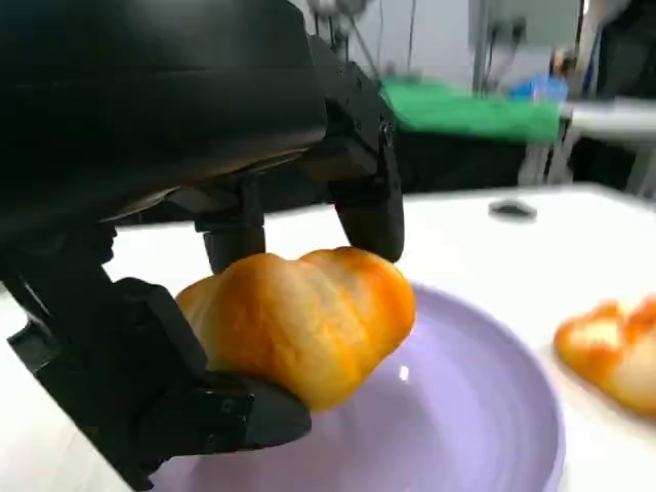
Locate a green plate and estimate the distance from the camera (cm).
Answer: I don't see any green plate in this image.
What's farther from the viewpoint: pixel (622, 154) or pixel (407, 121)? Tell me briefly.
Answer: It's pixel (622, 154).
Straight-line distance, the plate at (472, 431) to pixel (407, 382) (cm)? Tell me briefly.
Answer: My estimate is 4.3 cm.
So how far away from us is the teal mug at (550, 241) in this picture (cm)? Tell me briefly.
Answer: This photo doesn't show any teal mug.
